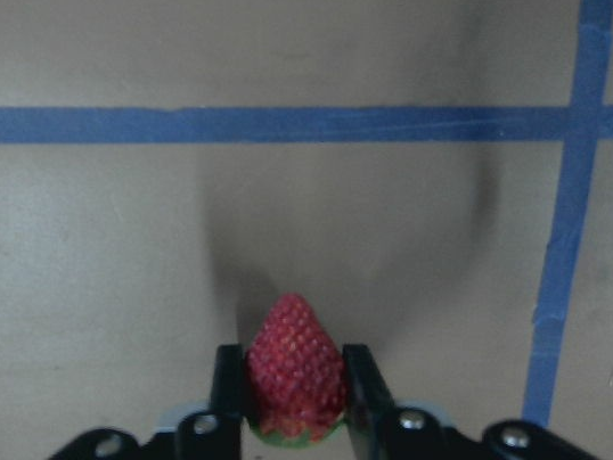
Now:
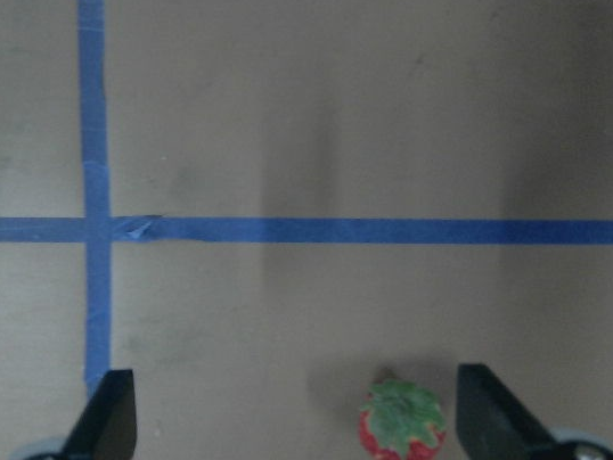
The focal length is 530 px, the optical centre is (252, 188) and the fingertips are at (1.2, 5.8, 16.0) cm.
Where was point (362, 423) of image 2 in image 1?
out of view
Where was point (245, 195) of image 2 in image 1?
out of view
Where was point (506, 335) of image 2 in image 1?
out of view
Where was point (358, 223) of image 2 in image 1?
out of view
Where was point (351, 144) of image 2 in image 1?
out of view
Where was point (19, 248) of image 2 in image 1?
[476, 149]
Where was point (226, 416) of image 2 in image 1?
out of view
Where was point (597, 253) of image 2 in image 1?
out of view
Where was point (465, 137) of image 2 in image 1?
out of view
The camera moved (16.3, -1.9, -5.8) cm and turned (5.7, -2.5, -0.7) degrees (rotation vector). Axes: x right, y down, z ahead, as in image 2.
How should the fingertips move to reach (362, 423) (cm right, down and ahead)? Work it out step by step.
In image 1: out of view, so can't triangulate
Depth ≈ 20.0 cm
Right of the camera = (x − centre x) × depth ÷ focal length = (362 − 252) × 20.0 ÷ 530 = 4.2 cm
Down from the camera = (y − centre y) × depth ÷ focal length = (423 − 188) × 20.0 ÷ 530 = 8.9 cm
From the fingertips = (right, down, depth) − fingertips = (4.2, 8.9, 20.0) − (1.2, 5.8, 16.0) = (3.0, 3.1, 4.0) cm
Between the fingers? no
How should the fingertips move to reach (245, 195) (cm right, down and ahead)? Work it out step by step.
In image 1: out of view, so can't triangulate
Depth ≈ 20.7 cm
Right of the camera = (x − centre x) × depth ÷ focal length = (245 − 252) × 20.7 ÷ 530 = -0.3 cm
Down from the camera = (y − centre y) × depth ÷ focal length = (195 − 188) × 20.7 ÷ 530 = 0.3 cm
From the fingertips = (right, down, depth) − fingertips = (-0.3, 0.3, 20.7) − (1.2, 5.8, 16.0) = (-1.5, -5.5, 4.7) cm
Between the fingers? no
